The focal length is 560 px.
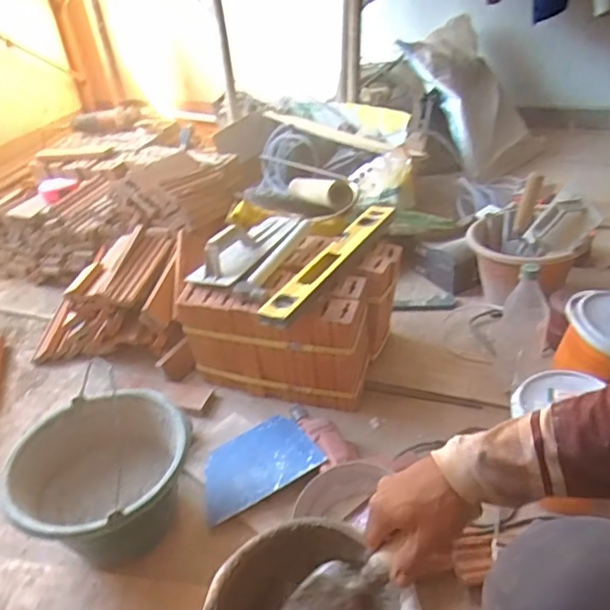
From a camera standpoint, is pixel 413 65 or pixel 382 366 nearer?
pixel 382 366

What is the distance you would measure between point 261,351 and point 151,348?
0.318m

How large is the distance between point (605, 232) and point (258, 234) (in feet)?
3.105

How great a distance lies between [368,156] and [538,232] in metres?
0.649

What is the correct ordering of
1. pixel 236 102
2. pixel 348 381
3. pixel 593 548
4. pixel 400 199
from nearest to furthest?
pixel 593 548, pixel 348 381, pixel 400 199, pixel 236 102

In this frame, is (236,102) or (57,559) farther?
(236,102)

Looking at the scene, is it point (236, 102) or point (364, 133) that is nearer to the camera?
point (364, 133)

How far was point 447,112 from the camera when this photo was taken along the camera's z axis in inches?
69.60

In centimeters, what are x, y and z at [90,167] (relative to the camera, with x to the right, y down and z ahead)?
(-65.4, -41.9, 171.1)

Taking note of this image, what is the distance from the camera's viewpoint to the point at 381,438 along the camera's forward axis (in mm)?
1013

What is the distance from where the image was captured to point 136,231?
1337 millimetres

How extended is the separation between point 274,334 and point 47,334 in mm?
591

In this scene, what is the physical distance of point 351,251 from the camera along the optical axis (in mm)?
1090

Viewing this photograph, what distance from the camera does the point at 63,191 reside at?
153.8cm

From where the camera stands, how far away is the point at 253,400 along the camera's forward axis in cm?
113.6

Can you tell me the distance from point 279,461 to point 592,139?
1779 mm

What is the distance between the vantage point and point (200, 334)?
108.8 cm

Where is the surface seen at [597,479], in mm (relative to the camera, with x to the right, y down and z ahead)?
(242, 145, 464)

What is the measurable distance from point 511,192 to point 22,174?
67.88 inches

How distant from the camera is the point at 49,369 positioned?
127.5cm

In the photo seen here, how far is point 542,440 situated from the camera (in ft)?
1.535

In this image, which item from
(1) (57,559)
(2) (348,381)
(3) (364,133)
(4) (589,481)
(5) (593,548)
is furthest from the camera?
(3) (364,133)

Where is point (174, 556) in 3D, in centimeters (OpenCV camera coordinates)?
(-20.4, 39.5, 88.0)
